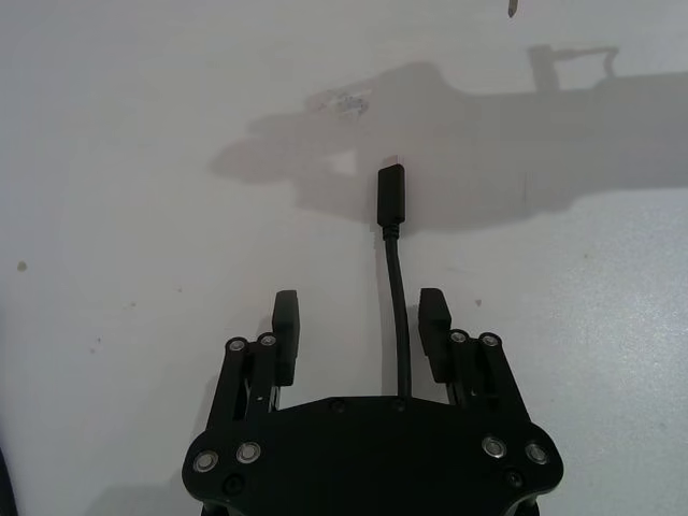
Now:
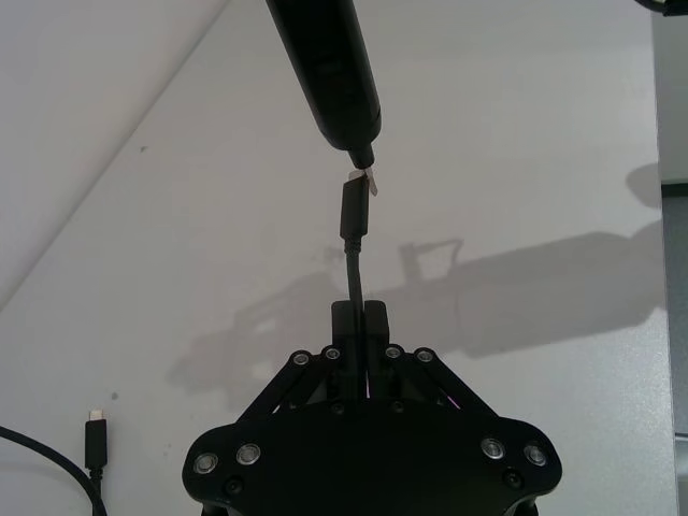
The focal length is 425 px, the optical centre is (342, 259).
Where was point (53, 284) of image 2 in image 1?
out of view
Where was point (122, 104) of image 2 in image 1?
out of view
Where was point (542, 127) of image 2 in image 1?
out of view
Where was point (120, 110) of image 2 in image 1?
out of view
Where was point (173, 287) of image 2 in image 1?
[118, 120]
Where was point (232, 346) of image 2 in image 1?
[198, 207]
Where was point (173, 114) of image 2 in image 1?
out of view
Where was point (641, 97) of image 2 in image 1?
out of view
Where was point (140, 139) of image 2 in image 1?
out of view
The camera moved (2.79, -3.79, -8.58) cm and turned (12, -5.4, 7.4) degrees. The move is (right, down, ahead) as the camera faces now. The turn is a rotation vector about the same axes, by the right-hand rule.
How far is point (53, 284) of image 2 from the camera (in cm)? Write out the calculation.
In image 1: out of view, so can't triangulate
Depth ~ 40.2 cm
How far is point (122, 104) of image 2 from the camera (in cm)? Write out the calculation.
In image 1: out of view, so can't triangulate
Depth ~ 54.6 cm
